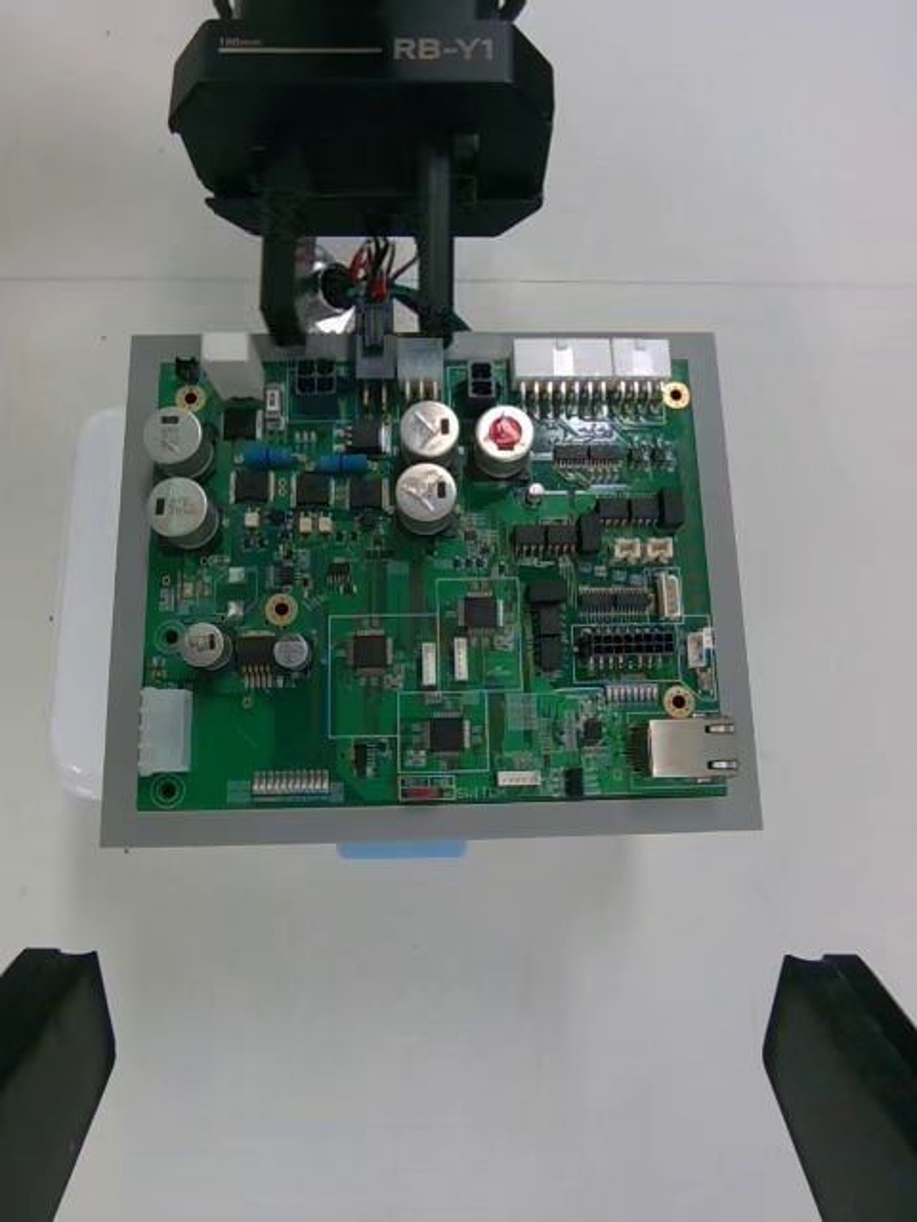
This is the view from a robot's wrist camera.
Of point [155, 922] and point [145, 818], point [145, 818] is higher.
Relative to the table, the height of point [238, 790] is six inches.
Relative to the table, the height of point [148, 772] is six inches.
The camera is fifteen inches above the table.
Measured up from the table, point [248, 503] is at six inches.
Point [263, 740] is six inches above the table.
